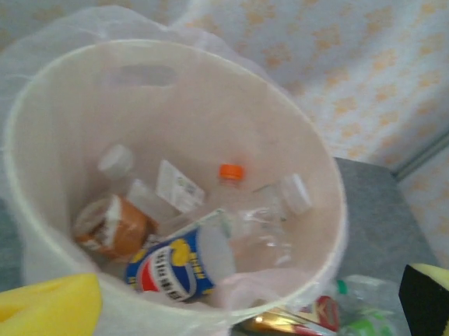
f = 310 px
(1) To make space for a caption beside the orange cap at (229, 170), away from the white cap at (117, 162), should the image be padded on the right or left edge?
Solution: right
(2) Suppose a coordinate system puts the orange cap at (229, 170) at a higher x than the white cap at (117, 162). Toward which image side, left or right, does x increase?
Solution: right
